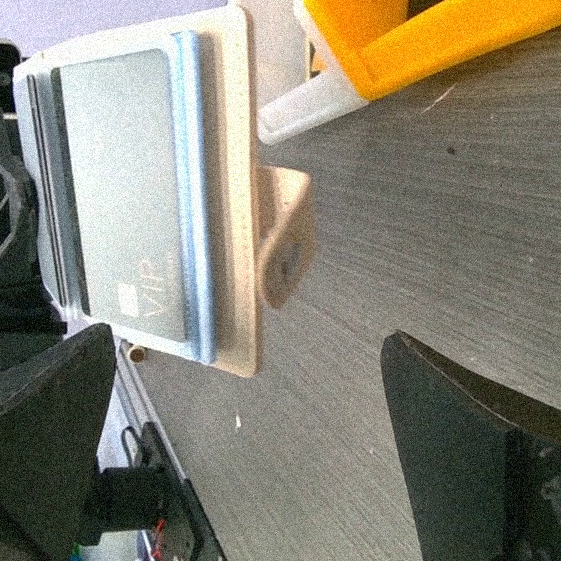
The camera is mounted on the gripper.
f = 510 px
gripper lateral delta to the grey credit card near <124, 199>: 3.8 cm left
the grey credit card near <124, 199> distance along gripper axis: 3.6 cm
